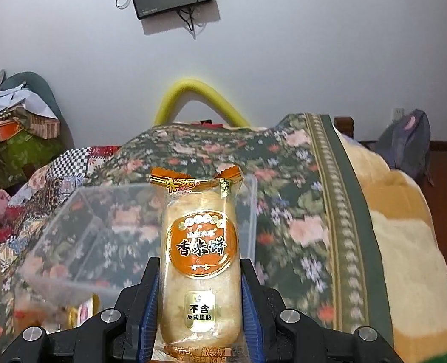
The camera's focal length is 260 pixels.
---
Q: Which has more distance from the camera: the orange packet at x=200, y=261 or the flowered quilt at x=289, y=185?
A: The flowered quilt
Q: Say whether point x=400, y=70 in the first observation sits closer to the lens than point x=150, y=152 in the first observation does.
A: Nope
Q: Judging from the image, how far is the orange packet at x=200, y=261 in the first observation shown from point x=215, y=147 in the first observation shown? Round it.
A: 56 cm
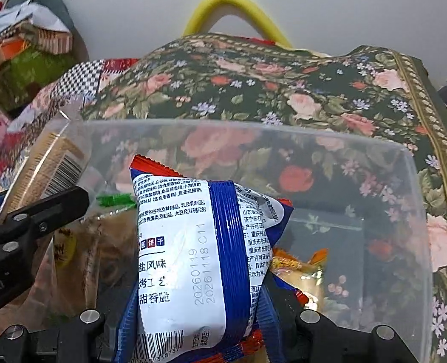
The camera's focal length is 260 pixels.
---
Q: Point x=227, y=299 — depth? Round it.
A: 9 cm
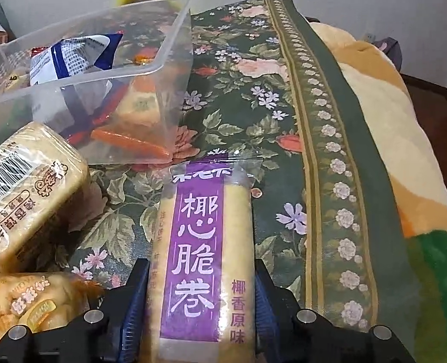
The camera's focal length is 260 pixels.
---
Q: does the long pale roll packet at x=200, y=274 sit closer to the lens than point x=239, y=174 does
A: Yep
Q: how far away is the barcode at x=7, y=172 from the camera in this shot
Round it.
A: 10 cm
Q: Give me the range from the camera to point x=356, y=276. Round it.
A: 12 cm
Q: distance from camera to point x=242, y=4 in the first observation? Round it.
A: 112 cm
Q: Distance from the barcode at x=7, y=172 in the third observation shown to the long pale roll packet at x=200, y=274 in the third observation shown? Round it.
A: 11 cm
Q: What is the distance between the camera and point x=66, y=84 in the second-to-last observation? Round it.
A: 75 cm
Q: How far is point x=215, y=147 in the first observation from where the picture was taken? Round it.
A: 65 cm
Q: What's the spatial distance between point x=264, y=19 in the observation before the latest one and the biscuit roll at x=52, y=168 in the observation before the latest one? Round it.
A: 126 cm
